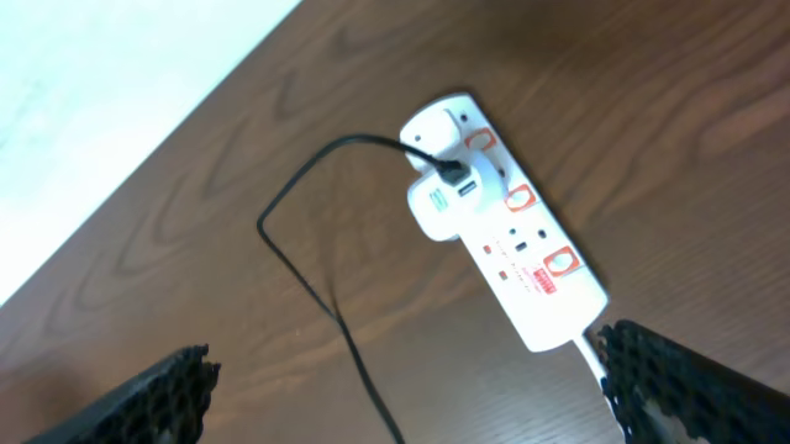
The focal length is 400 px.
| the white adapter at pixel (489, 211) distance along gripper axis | 20.2 centimetres |
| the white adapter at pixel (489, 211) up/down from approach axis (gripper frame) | down by 4.7 centimetres |
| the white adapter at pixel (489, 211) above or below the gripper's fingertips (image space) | above |
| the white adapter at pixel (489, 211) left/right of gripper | right |
